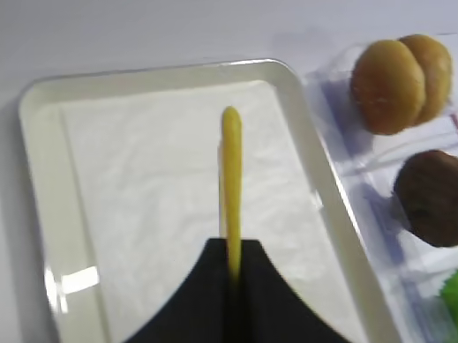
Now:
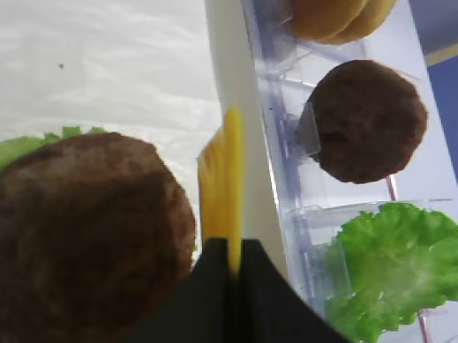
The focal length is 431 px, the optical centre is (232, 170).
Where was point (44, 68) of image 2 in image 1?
hidden
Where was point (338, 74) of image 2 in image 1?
[411, 166]
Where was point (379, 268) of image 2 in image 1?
out of view
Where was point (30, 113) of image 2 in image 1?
hidden
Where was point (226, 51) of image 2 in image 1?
[319, 172]
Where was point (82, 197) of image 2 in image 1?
out of view
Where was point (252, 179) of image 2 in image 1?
[359, 265]
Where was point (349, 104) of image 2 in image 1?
[425, 188]
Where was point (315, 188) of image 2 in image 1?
[417, 248]
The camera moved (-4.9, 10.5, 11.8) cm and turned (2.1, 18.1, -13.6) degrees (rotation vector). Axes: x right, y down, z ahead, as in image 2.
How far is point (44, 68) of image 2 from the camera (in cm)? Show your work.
Same point in image 1: hidden, so can't triangulate
Depth ~ 21.4 cm
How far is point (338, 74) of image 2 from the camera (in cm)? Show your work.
Same point in image 1: (411, 166)
Lens distortion: small
With the camera's turn undone = (411, 166) rotated by (-2.1, -18.1, 13.6) degrees = (261, 205)
Parallax in y = 205 - 74 = 131 px
Pixels from centre = 205 - 170 = 35 px
Depth = (focal length * move down - pixels from centre * move ahead) / parallax = (431 * 10.5 - 35 * 11.8) / 131 = (4525.5 - 413) / 131 = 4112.5 / 131 = 31.4 cm
